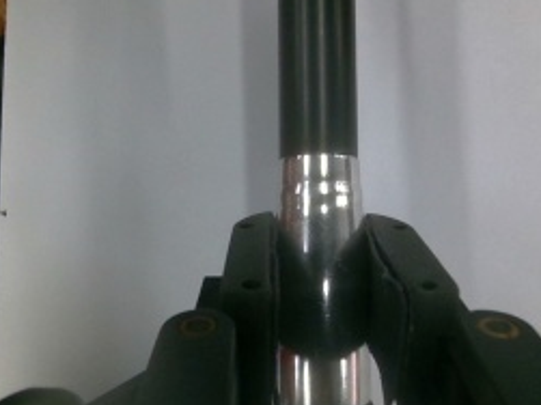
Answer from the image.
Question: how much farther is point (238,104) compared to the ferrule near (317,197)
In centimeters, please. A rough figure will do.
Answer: 9

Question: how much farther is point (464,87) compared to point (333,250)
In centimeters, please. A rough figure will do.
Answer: 8

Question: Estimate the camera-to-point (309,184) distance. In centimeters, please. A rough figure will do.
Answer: 8

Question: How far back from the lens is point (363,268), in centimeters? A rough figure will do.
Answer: 9

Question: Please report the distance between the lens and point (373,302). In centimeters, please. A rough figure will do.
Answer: 8

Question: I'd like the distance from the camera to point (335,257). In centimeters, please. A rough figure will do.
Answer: 8

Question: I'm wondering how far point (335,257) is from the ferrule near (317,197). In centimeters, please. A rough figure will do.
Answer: 1

